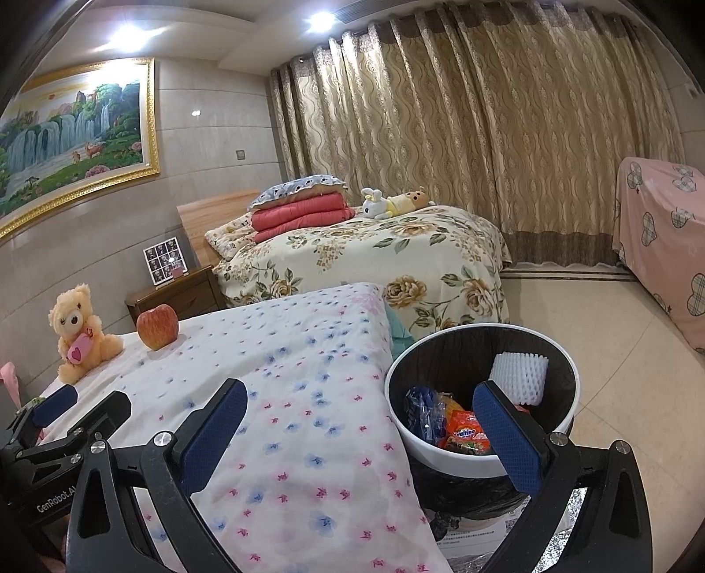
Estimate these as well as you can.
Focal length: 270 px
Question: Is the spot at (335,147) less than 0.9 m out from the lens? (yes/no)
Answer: No

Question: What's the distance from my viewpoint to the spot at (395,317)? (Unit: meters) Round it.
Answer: 0.57 m

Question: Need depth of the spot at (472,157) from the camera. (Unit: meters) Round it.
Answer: 1.61 m

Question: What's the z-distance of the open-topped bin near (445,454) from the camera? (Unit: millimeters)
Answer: 168 mm

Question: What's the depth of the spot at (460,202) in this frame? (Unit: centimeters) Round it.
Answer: 180 cm

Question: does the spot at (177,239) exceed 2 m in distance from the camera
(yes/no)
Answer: No

